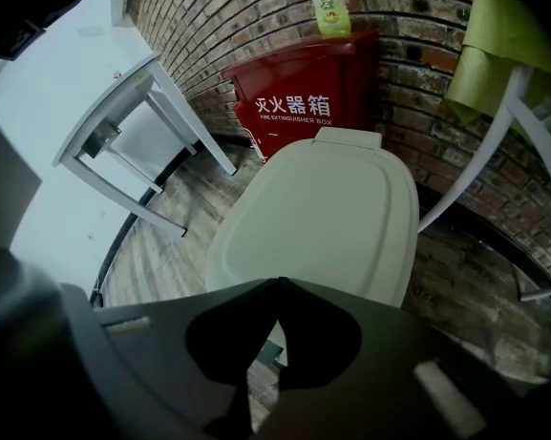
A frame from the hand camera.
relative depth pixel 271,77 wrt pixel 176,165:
-103.3 cm
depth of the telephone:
Not in frame
